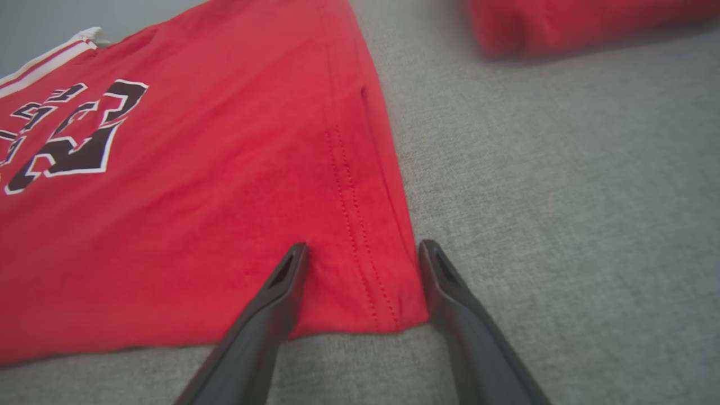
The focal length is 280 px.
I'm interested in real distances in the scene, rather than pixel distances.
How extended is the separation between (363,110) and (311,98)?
31 mm

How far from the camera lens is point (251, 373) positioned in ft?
0.208

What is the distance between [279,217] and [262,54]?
0.124 m

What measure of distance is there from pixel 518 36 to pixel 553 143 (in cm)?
5.5

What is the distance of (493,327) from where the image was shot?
6.9 centimetres

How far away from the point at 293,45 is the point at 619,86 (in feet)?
0.570

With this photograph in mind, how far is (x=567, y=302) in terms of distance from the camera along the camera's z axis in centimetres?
8.3

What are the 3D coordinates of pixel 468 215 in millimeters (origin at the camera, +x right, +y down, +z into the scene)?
(39, -4, 101)

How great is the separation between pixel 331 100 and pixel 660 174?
136 mm

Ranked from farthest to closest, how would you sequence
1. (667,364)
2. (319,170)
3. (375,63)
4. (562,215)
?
(375,63)
(319,170)
(562,215)
(667,364)

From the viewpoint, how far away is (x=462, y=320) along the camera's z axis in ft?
0.237

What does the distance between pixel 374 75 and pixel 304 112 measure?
0.140ft

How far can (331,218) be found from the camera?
110 mm

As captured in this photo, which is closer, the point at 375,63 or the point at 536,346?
the point at 536,346

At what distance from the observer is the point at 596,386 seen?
0.238ft

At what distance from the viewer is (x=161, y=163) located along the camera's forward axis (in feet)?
0.451

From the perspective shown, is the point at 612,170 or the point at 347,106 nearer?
the point at 612,170

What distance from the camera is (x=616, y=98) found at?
113 millimetres

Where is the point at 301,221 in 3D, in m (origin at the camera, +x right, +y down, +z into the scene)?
(-0.024, -0.002, 0.112)

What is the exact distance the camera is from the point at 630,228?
3.47 inches

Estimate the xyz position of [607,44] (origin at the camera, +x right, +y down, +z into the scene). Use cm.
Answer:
(12.1, -8.9, 12.9)

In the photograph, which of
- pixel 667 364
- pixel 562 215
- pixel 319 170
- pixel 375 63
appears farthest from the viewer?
pixel 375 63

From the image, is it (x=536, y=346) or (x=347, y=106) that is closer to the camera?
(x=536, y=346)
